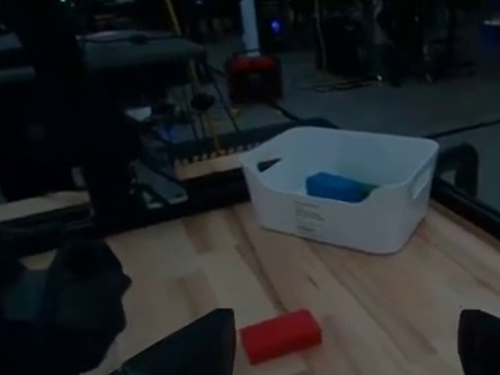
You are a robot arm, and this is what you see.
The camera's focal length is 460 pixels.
To line up with the red block located at (289, 333), the gripper must shift left.
The approach-axis offset between the TCP and the red block located at (289, 333) is 22cm.
The small blue block located at (328, 186) lies ahead of the gripper tips, along the gripper axis, by 44cm.
In the eye-in-hand camera, the up/down gap between the gripper's aim and the red block located at (289, 333) is 14cm down.
